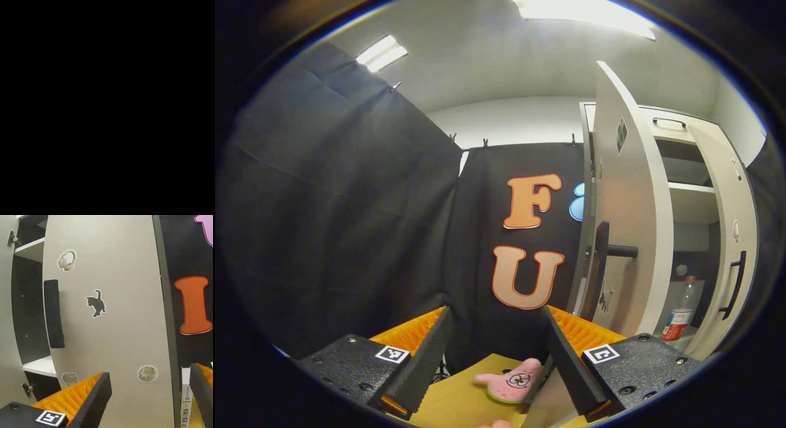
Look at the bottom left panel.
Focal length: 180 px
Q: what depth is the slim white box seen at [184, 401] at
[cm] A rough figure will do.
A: Approximately 50 cm.
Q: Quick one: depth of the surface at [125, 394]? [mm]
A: Somewhere near 417 mm.
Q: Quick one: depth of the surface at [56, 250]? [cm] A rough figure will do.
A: I'd say 44 cm.
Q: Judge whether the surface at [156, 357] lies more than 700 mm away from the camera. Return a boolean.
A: false
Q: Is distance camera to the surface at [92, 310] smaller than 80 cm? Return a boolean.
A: true
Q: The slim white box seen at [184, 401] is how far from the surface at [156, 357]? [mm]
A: Around 299 mm.
